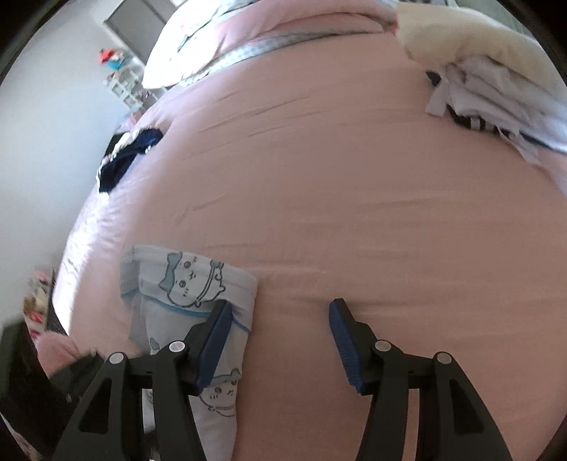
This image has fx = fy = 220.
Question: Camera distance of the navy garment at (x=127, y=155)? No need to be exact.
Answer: The navy garment at (x=127, y=155) sits about 51 cm away.

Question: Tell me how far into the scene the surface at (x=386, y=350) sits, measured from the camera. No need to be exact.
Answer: The surface at (x=386, y=350) sits about 7 cm away.

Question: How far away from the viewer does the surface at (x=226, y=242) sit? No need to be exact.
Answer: That's 22 cm.

